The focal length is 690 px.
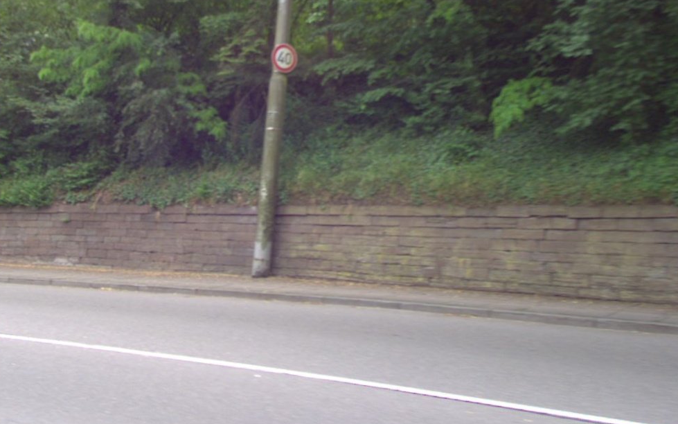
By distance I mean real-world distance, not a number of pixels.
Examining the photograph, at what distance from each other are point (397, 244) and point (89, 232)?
26.1ft

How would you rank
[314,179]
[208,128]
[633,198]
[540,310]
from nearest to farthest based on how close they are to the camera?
1. [540,310]
2. [633,198]
3. [314,179]
4. [208,128]

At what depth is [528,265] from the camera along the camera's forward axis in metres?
12.9

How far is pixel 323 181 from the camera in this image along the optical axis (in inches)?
596

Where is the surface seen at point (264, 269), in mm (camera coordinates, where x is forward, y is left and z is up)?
(14872, 1626, -1199)

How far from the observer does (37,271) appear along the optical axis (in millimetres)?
15615

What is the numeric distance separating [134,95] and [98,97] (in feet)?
11.7

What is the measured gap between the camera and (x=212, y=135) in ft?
59.1

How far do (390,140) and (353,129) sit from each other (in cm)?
115

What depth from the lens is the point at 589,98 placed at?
1307 centimetres

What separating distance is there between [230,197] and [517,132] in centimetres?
616

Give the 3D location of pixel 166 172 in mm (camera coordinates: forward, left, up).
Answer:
(16933, 4316, 973)

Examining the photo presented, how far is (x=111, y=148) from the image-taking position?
17515mm

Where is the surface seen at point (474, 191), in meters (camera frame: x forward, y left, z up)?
(13.56, -2.43, 0.36)

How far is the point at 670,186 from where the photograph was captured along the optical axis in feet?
39.5

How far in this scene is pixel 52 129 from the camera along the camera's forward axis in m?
18.3

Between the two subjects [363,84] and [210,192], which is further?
[363,84]

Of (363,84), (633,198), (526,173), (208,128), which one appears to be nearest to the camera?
(633,198)

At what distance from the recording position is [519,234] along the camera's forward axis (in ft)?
42.7

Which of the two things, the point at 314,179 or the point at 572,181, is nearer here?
the point at 572,181

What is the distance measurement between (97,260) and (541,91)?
1066 cm

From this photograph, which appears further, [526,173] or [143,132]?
[143,132]

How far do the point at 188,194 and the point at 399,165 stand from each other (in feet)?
16.6
